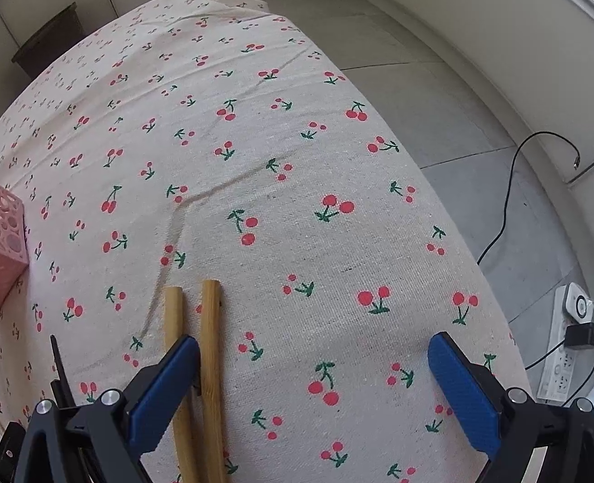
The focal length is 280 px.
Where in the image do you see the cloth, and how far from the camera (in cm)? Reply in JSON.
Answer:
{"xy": [192, 214], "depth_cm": 13.0}

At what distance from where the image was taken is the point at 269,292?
11.6 centimetres

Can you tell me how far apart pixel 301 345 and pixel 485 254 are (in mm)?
412

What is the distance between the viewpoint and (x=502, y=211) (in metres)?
0.408

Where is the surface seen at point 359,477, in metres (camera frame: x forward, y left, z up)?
(0.086, -0.025, -0.101)

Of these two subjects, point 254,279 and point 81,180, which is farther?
point 81,180

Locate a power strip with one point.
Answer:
[566, 346]

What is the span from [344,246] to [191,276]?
0.070 meters

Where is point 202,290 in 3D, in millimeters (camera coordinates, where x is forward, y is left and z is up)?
(115, 41, -20)

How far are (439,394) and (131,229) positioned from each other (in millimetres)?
170

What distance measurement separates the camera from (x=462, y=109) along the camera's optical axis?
494 mm

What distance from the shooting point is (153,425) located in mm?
66

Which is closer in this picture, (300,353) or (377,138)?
(300,353)

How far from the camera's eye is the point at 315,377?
0.339 ft

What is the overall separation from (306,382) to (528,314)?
46.3cm

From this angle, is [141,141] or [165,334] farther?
[141,141]

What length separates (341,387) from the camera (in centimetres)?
10.1

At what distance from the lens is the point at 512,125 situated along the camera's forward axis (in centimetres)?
43.0

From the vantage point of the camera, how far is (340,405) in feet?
0.324
